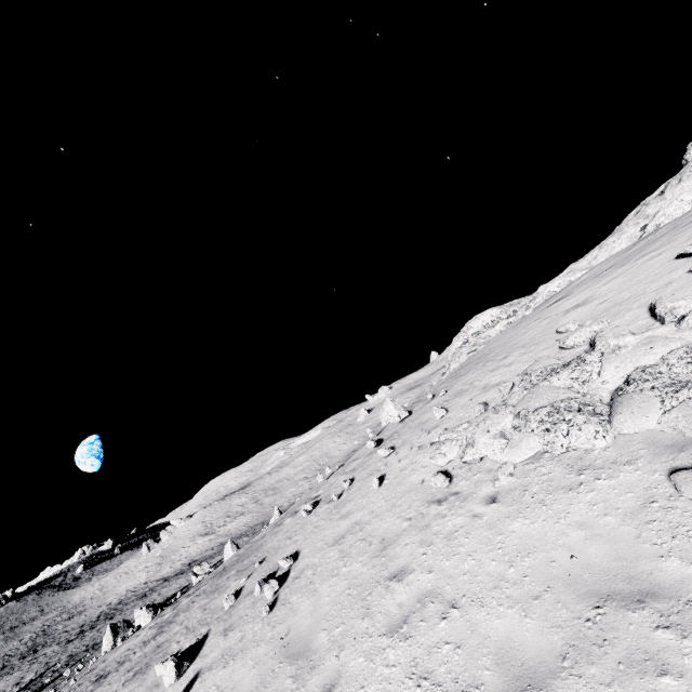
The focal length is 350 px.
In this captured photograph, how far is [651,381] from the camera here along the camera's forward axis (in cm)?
659

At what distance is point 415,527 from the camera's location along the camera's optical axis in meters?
7.81

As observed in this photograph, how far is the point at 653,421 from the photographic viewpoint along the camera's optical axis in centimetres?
595

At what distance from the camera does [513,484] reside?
6.92 m

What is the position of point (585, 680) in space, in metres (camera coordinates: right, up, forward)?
(2.55, -3.57, 3.69)

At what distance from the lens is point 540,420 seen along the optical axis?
24.9 ft

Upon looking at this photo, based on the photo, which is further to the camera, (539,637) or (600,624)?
(539,637)

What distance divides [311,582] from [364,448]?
8142 mm

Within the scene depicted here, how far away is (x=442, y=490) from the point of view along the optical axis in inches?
330

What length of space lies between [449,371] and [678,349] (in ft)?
45.3

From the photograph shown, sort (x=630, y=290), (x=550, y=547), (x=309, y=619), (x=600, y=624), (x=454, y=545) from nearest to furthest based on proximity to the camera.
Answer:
(x=600, y=624), (x=550, y=547), (x=454, y=545), (x=309, y=619), (x=630, y=290)

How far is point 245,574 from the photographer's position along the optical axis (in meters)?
12.2

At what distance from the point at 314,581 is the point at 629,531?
6944 millimetres

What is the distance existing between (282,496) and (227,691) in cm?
5822

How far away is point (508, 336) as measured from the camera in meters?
16.1

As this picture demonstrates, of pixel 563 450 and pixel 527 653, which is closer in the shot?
pixel 527 653

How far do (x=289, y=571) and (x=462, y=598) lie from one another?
6.26 m

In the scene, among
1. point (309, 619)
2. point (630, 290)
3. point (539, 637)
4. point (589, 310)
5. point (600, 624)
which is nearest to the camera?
point (600, 624)

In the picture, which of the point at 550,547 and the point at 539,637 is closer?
the point at 539,637

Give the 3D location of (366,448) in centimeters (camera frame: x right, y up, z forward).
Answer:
(95, -484, 1638)

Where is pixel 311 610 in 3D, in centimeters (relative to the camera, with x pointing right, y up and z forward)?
(-75, -581, 761)

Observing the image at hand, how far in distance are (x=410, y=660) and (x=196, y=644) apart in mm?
7647

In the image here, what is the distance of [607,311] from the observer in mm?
10961
